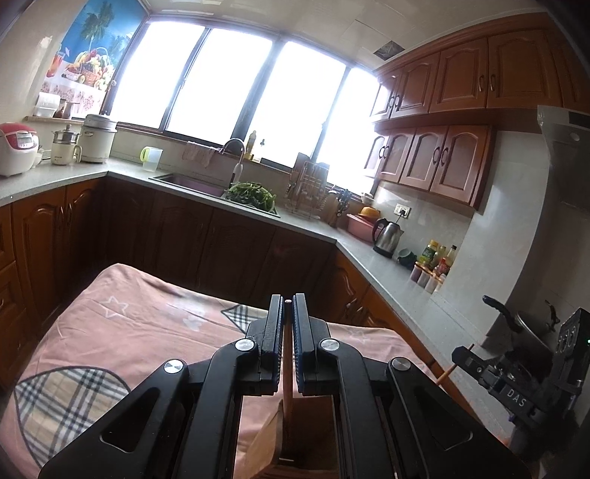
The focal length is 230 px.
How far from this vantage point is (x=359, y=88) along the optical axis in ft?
5.85

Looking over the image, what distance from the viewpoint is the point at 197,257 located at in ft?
4.06

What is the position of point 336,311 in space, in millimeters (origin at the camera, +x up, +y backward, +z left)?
(-358, -1108, -207)

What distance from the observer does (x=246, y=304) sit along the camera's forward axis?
4.589 feet

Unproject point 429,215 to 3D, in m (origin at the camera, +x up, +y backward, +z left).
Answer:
(0.161, -1.361, -0.902)

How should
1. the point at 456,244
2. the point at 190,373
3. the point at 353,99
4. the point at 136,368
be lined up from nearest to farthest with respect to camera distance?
the point at 190,373 → the point at 136,368 → the point at 456,244 → the point at 353,99

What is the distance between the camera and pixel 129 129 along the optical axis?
1.36 metres

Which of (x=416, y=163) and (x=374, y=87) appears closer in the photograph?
(x=416, y=163)

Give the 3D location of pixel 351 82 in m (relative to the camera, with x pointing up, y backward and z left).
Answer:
(1.459, -1.751, -0.537)

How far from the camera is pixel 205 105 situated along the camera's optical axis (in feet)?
5.28

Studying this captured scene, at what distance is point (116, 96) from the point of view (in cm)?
134.0

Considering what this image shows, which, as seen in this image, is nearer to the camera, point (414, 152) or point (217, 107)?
point (414, 152)

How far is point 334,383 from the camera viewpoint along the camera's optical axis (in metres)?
0.07

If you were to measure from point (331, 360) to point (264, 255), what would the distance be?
1.25 metres

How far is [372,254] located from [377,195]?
3.027ft

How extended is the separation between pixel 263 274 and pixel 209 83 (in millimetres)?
1637

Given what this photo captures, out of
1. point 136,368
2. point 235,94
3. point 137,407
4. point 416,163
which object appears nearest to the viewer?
point 137,407

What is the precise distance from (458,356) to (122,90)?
256.8 cm

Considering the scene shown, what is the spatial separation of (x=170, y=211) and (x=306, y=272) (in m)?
0.85

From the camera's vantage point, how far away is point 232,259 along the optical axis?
1.28 metres

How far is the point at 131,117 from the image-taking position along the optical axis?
146.1cm

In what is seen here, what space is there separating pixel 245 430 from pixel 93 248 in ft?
4.69

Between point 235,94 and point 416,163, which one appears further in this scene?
point 235,94
